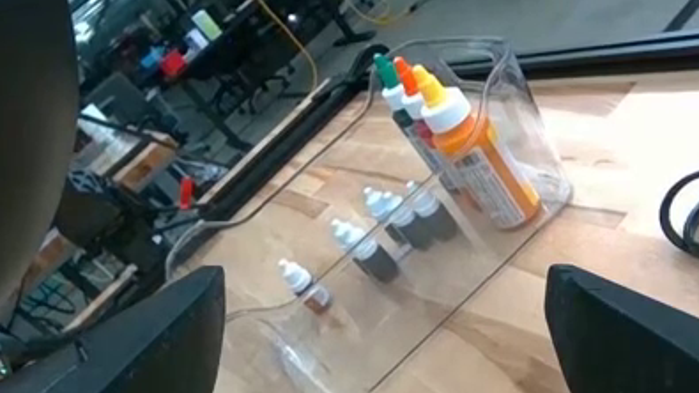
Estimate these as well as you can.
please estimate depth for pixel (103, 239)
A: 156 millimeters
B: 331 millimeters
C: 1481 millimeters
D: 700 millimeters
D: 700 millimeters
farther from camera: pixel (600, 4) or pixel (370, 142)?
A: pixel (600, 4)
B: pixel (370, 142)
A: pixel (600, 4)
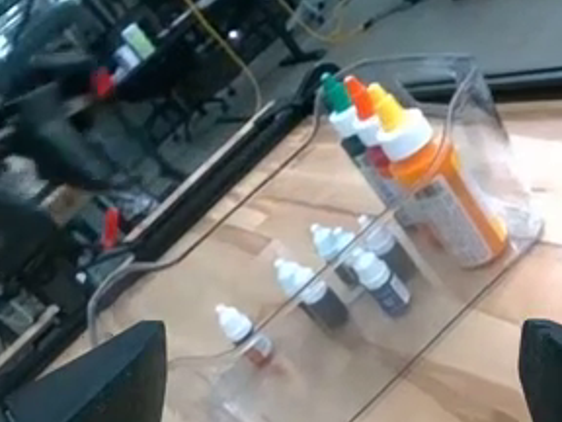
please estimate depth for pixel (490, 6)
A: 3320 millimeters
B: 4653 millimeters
A: 3320 millimeters
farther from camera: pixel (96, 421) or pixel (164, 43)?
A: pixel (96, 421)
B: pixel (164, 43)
B: pixel (164, 43)
